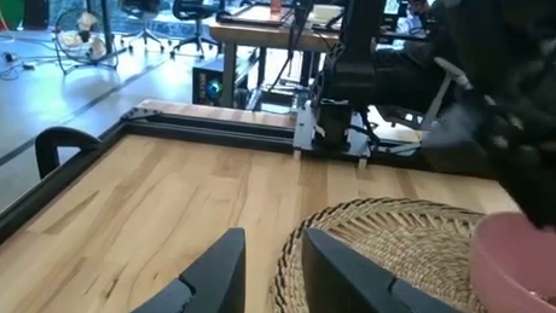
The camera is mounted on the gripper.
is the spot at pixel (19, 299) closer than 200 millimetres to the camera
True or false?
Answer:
False.
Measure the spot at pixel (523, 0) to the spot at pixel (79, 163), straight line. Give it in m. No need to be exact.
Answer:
0.56 metres.
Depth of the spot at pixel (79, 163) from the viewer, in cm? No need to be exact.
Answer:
57 centimetres.
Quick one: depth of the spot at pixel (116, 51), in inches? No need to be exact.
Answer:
185 inches.
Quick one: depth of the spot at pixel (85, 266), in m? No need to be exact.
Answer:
0.40 metres.
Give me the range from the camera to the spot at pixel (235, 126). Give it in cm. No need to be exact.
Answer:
75 centimetres.
